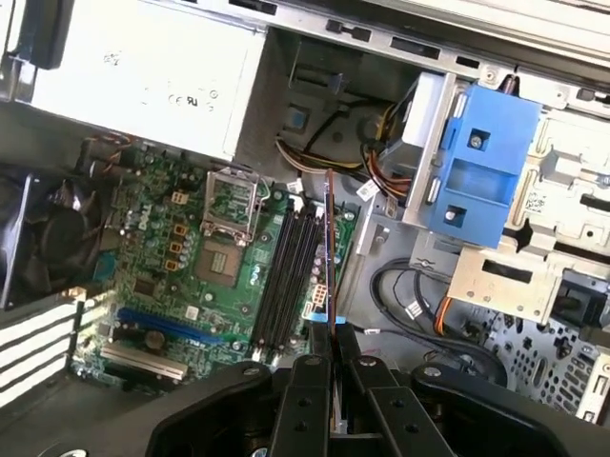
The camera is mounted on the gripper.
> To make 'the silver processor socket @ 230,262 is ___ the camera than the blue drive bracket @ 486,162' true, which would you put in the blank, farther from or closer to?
farther from
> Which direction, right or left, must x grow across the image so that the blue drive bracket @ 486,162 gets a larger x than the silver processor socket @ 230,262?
right
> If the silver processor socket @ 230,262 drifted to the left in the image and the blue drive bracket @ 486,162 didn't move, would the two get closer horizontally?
no
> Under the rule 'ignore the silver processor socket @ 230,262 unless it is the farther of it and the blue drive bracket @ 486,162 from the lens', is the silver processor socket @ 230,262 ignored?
no
